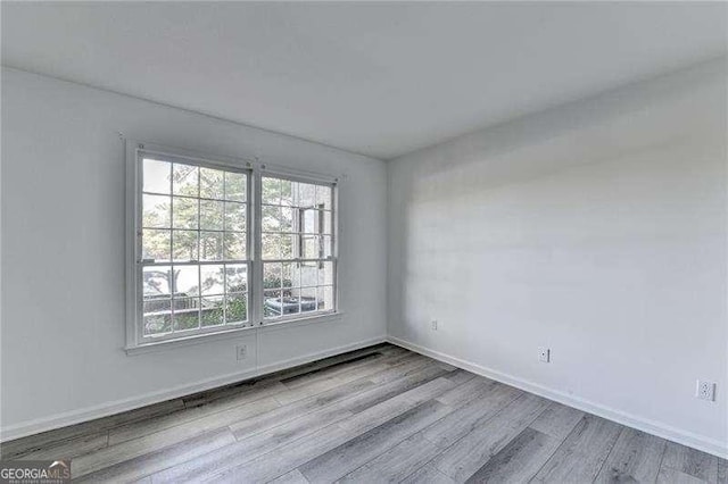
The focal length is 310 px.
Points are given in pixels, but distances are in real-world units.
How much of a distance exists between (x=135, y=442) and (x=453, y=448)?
81.3 inches

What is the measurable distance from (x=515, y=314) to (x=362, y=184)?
230cm

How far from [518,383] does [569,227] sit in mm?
1475

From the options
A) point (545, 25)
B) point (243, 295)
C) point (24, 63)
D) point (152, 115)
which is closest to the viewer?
point (545, 25)

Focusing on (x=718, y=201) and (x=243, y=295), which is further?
(x=243, y=295)

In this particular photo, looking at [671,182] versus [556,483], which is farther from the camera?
[671,182]

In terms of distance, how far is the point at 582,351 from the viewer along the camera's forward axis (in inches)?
98.9

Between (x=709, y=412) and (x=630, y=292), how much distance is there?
807 millimetres

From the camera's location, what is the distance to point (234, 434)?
7.04ft

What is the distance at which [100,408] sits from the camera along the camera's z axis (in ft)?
7.67

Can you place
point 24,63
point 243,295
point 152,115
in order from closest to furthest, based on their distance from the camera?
point 24,63 → point 152,115 → point 243,295

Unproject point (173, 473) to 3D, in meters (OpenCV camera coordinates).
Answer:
(-1.08, 1.31, 1.79)

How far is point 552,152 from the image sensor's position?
2711 mm

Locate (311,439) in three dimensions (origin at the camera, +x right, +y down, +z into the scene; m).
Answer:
(-0.35, 1.32, 2.11)

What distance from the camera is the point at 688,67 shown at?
208cm

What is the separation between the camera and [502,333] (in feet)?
9.96

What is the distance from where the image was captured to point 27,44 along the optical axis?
72.7 inches

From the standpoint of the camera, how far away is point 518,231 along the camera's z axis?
116 inches

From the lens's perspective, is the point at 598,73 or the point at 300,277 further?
the point at 300,277

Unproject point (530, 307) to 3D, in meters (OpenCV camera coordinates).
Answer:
(1.50, 0.59, 2.83)

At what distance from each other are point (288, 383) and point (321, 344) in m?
0.70

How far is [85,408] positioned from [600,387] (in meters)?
3.84

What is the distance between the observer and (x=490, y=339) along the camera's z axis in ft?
10.3
